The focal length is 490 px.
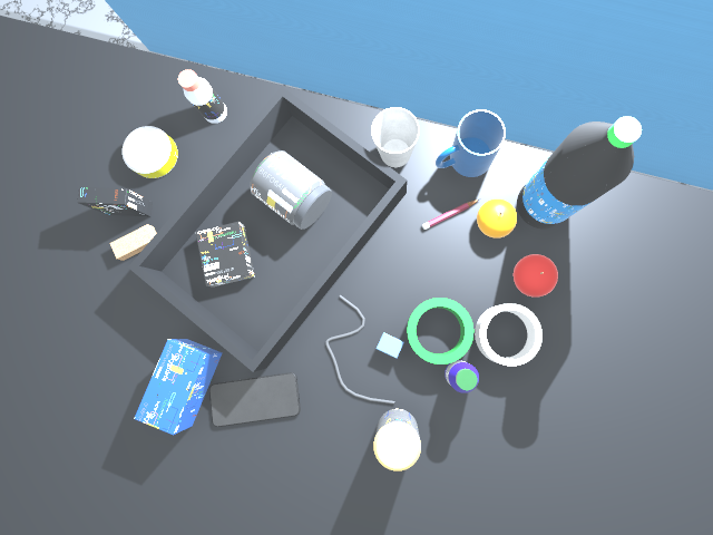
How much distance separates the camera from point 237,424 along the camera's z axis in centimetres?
80.5

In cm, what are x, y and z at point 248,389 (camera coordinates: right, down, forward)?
(-17.6, 20.1, 80.9)

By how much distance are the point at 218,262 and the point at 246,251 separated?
0.048 m

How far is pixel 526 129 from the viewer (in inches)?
53.21

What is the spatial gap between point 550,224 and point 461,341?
24.1cm

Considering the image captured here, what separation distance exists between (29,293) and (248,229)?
396 millimetres

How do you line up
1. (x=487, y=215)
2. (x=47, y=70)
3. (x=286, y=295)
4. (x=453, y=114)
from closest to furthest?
(x=487, y=215) → (x=286, y=295) → (x=47, y=70) → (x=453, y=114)

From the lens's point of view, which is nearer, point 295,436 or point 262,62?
point 295,436

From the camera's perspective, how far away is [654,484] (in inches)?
29.24

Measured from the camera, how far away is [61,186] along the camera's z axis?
0.893m

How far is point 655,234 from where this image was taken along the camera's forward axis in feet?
2.597

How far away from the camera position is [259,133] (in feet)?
2.674

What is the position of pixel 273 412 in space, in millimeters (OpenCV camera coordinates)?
(-134, 237, 801)

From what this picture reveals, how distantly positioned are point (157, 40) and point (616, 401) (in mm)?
1540

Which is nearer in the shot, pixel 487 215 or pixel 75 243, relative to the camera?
pixel 487 215

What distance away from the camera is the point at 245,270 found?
2.652 feet

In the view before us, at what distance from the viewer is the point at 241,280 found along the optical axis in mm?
840
